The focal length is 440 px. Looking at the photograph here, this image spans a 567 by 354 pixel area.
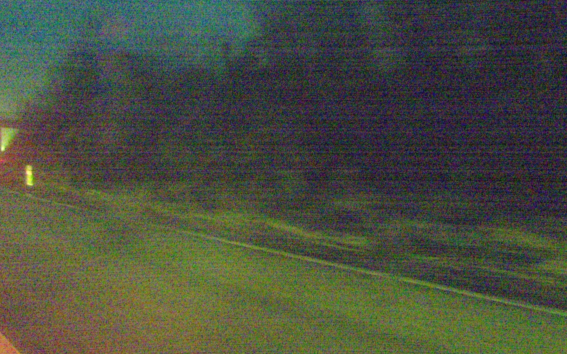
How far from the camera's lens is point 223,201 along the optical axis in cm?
1426

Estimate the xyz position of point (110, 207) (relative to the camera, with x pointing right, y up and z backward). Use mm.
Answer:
(-4901, -827, -12919)

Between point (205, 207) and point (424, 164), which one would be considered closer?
point (424, 164)

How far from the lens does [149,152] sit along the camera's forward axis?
22.5 m

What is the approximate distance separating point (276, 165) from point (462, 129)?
19.4 feet

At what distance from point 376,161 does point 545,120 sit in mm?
4282

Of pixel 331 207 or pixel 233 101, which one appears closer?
pixel 331 207

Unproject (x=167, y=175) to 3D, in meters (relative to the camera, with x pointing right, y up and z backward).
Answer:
(-4.82, 0.09, -18.74)

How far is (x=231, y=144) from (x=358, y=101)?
4.86 metres

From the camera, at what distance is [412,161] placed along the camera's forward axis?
11.4m

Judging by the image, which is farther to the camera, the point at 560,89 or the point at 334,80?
the point at 334,80

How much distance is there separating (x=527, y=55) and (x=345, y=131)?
6.01 m

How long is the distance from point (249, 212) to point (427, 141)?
5246mm

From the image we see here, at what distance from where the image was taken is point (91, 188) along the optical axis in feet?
71.8

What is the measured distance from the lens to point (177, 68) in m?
24.9

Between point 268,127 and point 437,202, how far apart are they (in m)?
6.33

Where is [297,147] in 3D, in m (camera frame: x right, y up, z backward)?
(0.46, 0.95, -14.05)

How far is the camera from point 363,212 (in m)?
10.4

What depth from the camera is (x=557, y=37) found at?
9779 mm

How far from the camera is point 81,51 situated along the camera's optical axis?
41.9 meters

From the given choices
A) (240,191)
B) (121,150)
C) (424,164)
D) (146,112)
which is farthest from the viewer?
(121,150)

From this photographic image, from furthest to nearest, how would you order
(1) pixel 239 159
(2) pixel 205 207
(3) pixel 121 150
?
(3) pixel 121 150 → (1) pixel 239 159 → (2) pixel 205 207

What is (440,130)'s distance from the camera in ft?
35.4
